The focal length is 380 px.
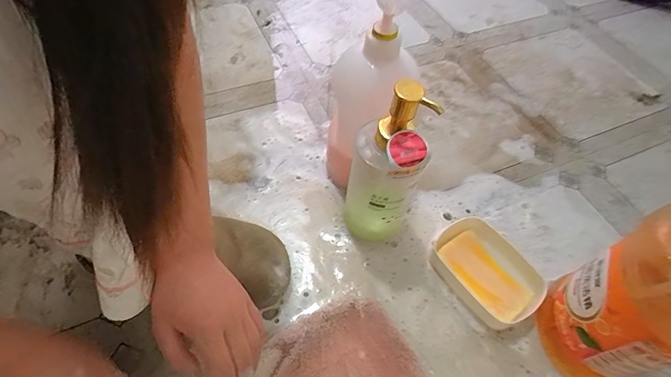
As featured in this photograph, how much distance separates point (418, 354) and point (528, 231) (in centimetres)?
21.8

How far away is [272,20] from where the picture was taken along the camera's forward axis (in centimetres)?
73.2

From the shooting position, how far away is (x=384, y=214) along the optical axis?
408 millimetres

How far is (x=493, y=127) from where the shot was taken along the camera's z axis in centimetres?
58.9

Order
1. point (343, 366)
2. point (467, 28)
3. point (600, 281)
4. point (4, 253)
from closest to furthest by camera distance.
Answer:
1. point (600, 281)
2. point (343, 366)
3. point (4, 253)
4. point (467, 28)

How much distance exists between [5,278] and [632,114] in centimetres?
88.8

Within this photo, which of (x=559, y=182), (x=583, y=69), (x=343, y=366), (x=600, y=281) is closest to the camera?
(x=600, y=281)

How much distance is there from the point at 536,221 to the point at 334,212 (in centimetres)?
26.0

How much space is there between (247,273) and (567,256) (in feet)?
1.232

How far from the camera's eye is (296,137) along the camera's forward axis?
552 mm

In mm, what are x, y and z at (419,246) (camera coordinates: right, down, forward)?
(102, 71, 459)

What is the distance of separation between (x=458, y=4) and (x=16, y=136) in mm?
853

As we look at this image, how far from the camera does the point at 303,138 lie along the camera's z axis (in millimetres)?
550

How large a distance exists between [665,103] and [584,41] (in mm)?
201

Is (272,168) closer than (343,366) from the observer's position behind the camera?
No

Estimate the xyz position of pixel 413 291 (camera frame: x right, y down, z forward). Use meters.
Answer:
(0.088, 0.116, 0.424)

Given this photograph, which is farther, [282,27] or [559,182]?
[282,27]

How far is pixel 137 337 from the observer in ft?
1.283

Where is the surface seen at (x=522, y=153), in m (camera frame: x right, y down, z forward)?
(0.276, -0.051, 0.556)

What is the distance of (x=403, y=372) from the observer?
1.242ft

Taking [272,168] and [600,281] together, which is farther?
[272,168]

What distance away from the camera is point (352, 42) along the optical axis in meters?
0.676

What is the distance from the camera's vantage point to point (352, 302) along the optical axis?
16.38 inches
